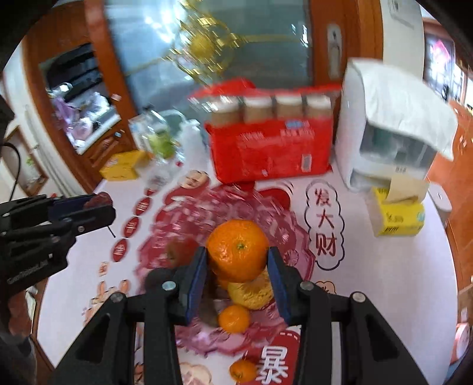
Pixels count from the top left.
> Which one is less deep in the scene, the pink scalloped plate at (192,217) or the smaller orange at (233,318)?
the smaller orange
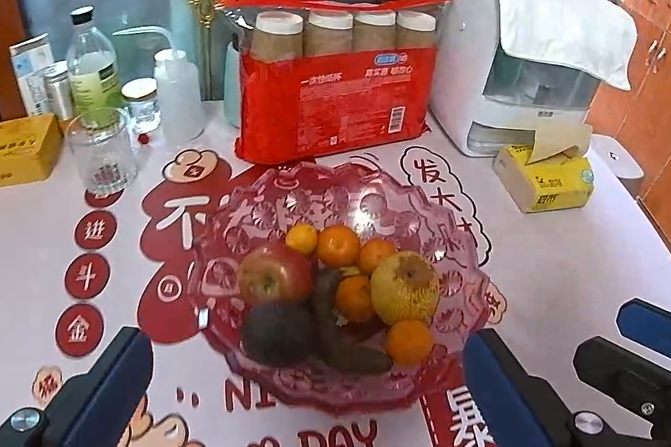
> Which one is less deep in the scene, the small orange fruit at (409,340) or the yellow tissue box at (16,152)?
the small orange fruit
